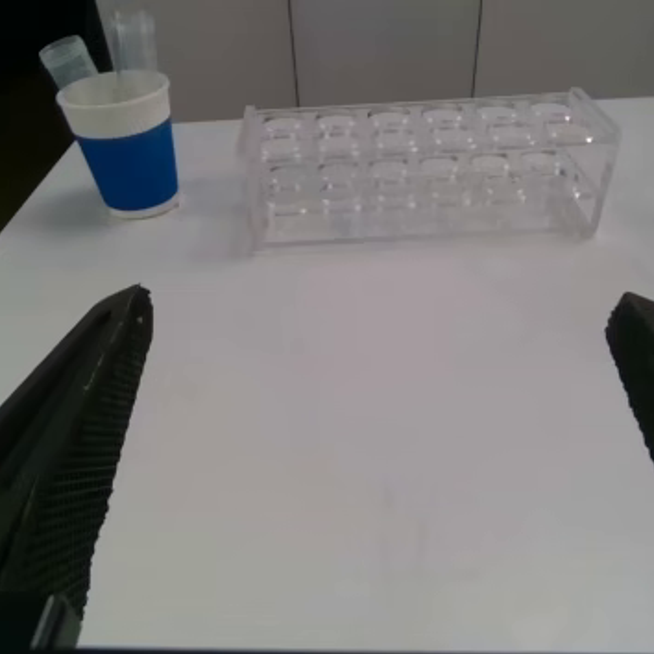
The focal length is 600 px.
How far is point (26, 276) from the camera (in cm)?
41.3
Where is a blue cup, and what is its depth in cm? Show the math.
Location: (109, 132)
Edge pixels: (111, 72), (124, 217)
Apparent span = √((124 - 111)² + (217 - 72)²) = 146 px
Physical span ≈ 10.6 cm
Distance from the camera = focal length × physical span / apparent span = 600 × 10.6 / 146 = 43.6 cm
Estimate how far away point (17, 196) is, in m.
2.200
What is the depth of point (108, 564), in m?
0.247
